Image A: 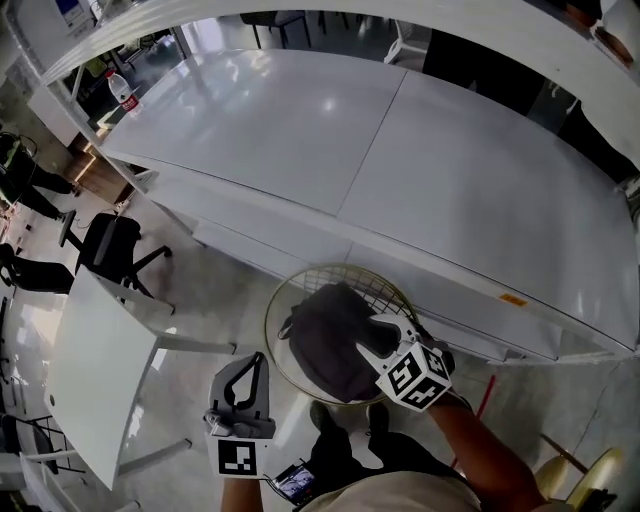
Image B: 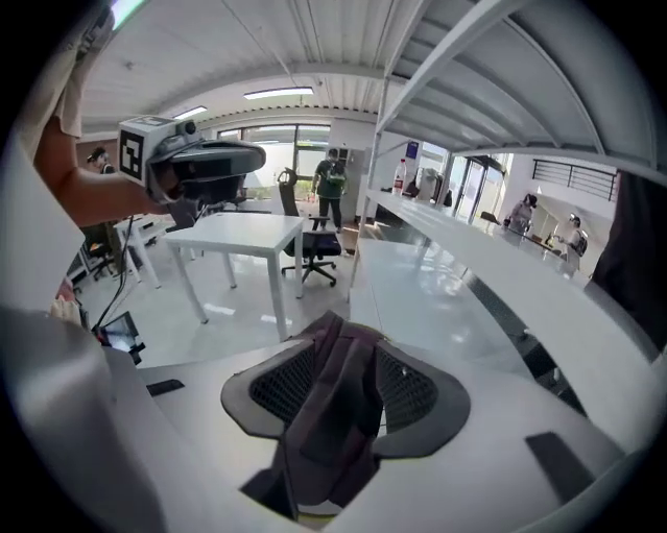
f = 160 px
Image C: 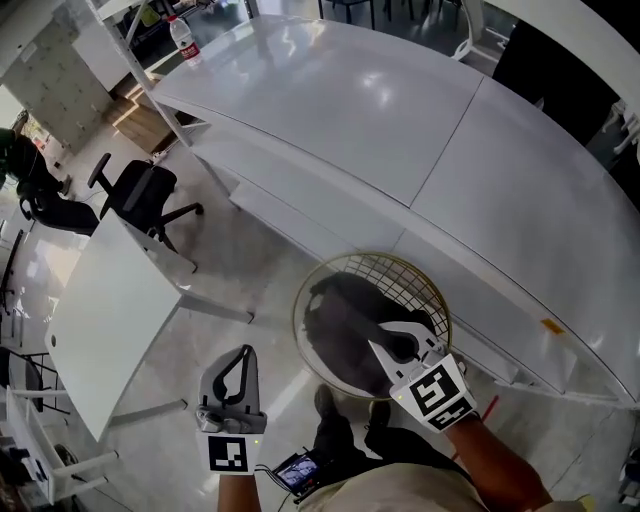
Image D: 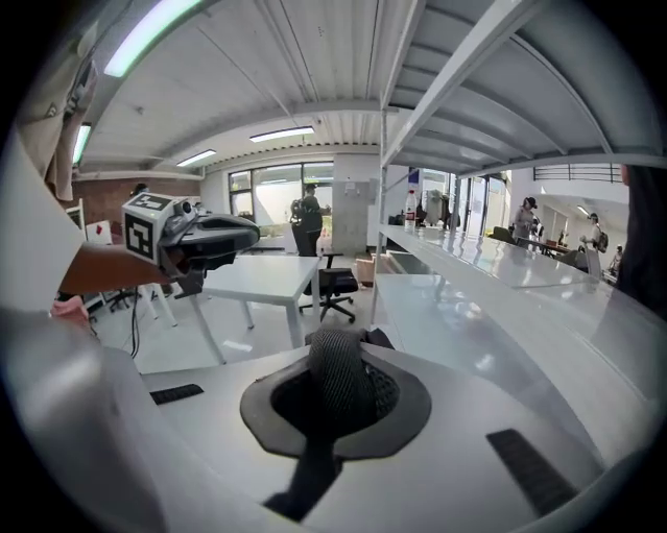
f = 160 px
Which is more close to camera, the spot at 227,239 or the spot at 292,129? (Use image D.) The spot at 227,239
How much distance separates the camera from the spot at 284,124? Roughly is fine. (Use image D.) 2.4 m
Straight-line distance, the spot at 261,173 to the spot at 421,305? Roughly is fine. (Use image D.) 5.3 m
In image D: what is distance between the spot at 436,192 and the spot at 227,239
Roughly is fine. 4.8 m
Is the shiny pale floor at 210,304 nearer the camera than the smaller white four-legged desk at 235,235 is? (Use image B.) No
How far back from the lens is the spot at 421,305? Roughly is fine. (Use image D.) 0.7 m
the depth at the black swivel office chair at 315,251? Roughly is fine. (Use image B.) 1.4 m
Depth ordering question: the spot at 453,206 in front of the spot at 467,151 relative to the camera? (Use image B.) No
